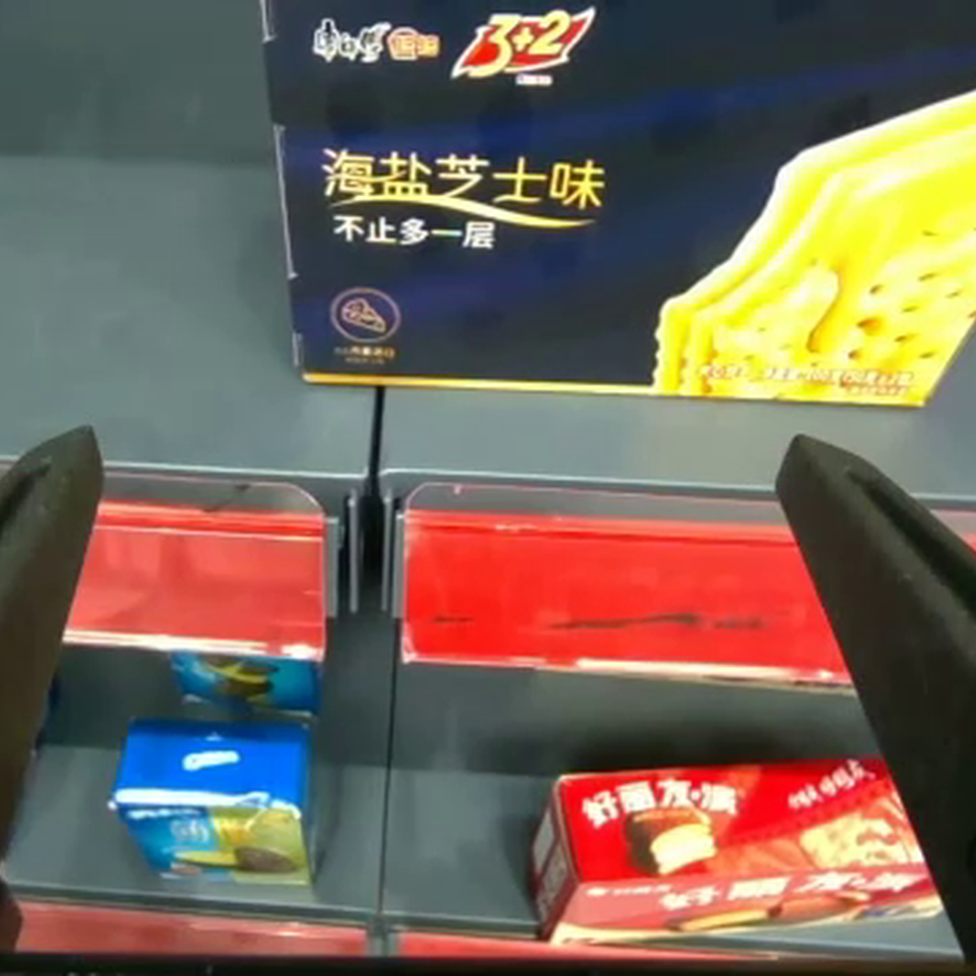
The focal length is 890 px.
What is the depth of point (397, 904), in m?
0.530
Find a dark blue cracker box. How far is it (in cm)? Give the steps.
Position in the image: (210, 798)
Edge pixels: (112, 798), (307, 803)
Size in the image = √((307 − 112)² + (803 − 798)²) = 195 px
True size ≈ 9.9 cm
Distance = focal length × true size / size in the image = 890 × 9.9 / 195 = 45.2 cm
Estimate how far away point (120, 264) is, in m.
0.264
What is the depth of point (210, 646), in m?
0.226
